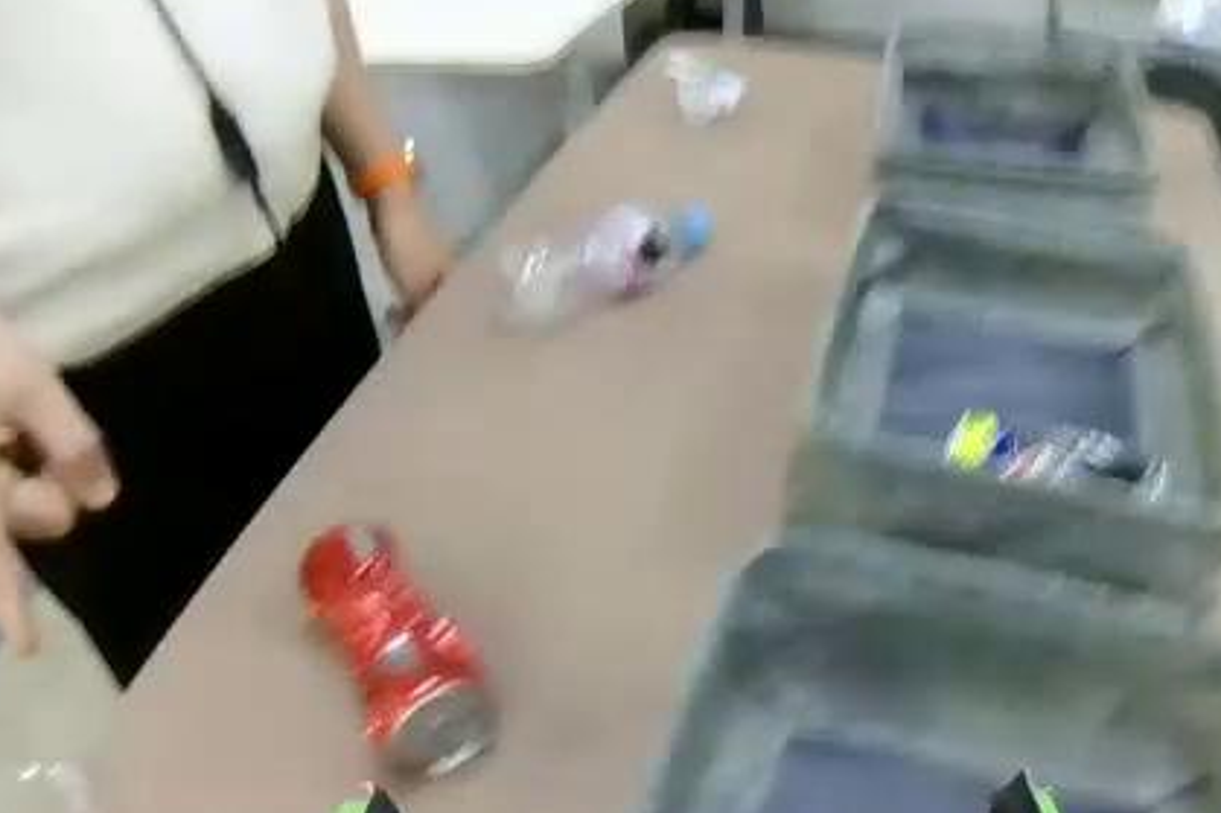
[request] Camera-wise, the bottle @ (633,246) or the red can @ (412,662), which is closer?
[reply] the red can
